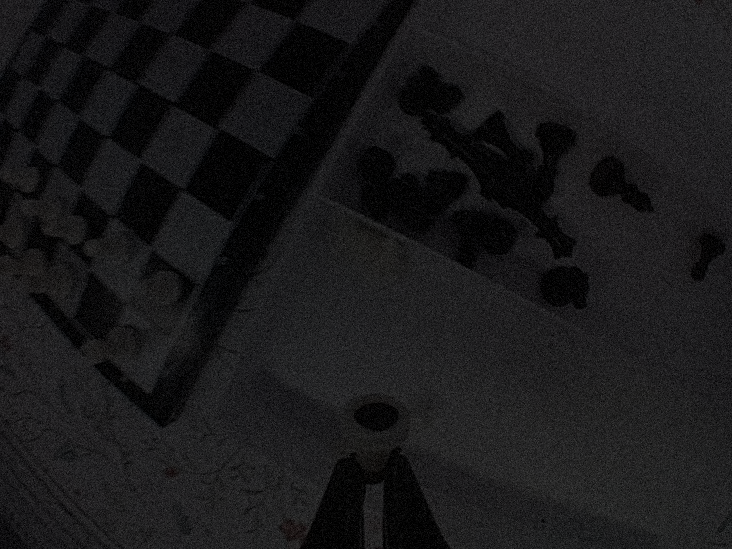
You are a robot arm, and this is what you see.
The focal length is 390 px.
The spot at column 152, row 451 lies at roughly 0.18 m from the camera.
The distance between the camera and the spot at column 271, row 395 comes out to 0.17 m.
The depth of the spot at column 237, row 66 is 0.16 m.
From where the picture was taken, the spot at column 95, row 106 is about 0.17 m away.
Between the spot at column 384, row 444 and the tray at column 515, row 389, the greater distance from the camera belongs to the tray at column 515, row 389.
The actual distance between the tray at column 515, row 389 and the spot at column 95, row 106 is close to 0.26 m.
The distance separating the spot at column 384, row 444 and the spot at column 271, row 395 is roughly 0.11 m.
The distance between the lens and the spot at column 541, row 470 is 0.16 m.
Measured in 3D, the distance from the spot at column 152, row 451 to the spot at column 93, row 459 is 0.06 m.
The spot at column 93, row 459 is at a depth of 0.19 m.
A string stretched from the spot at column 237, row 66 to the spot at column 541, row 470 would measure 0.24 m.
